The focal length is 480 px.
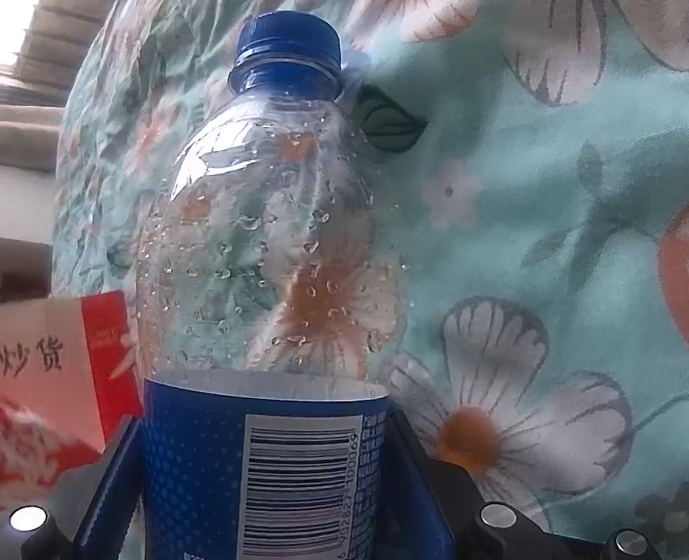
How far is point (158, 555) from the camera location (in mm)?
80

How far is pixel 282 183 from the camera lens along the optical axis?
0.097 meters

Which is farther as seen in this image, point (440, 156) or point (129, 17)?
point (129, 17)

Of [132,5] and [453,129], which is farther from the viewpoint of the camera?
[132,5]

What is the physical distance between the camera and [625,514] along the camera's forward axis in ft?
0.245

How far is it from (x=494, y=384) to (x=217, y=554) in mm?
67

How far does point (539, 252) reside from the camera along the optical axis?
0.095 metres

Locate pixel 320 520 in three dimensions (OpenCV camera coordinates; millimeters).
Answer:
(-3, 44, 80)

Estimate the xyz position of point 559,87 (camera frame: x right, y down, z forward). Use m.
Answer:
(0.049, -0.042, 0.093)

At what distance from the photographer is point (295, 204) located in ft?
0.317

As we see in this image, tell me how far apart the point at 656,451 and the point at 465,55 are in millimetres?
98

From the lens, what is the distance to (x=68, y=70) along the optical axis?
2064 mm

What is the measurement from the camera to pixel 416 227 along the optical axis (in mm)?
117

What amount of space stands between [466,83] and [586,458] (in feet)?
0.292

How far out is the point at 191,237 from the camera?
0.097 meters

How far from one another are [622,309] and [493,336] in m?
0.030

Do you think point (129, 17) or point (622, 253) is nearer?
point (622, 253)
